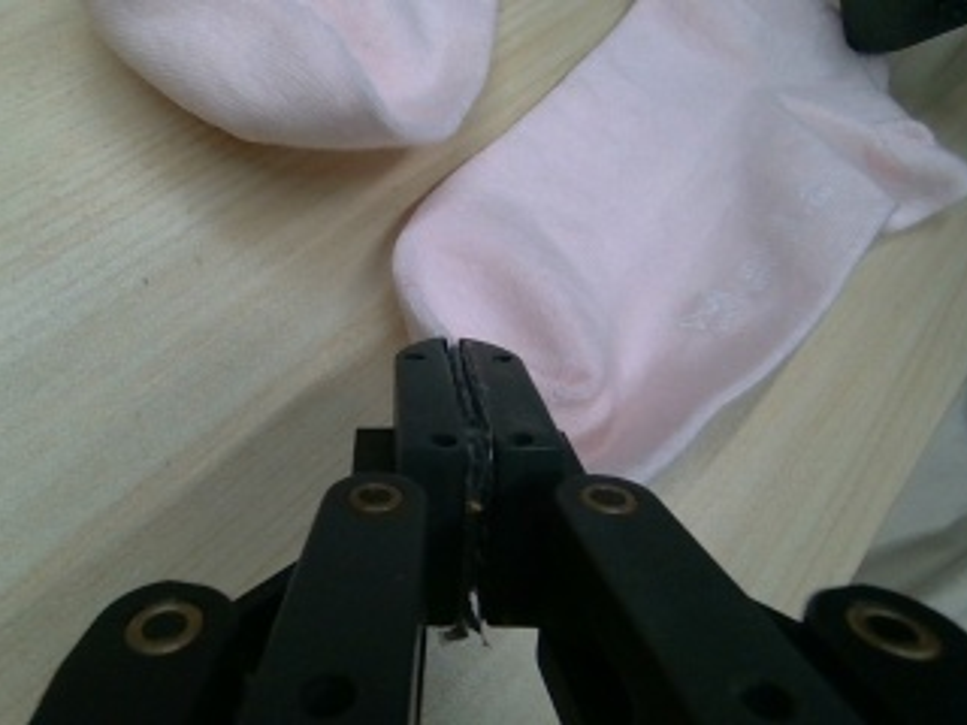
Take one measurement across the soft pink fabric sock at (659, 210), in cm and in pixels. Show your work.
Physical size: about 7.5 cm
Opposite edges: (554, 94), (788, 352)
Size in the image = sqrt((788 - 554)^2 + (352 - 94)^2) = 348 px
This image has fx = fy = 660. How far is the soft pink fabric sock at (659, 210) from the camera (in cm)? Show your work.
Depth = focal length * physical size / size in the image = 660 * 7.5 / 348 = 14.2 cm
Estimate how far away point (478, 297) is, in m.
0.114
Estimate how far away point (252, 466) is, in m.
0.109
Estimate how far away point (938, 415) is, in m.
0.155
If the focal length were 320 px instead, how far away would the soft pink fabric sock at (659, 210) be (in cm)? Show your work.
Depth = focal length * physical size / size in the image = 320 * 7.5 / 348 = 6.9 cm
